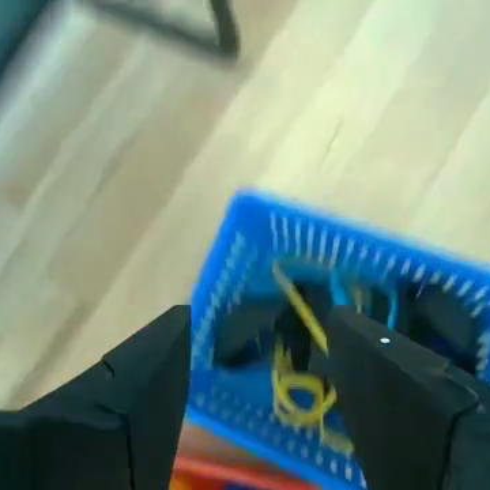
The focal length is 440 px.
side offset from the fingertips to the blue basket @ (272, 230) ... right: 0.8 in
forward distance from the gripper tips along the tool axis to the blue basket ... 5.3 in
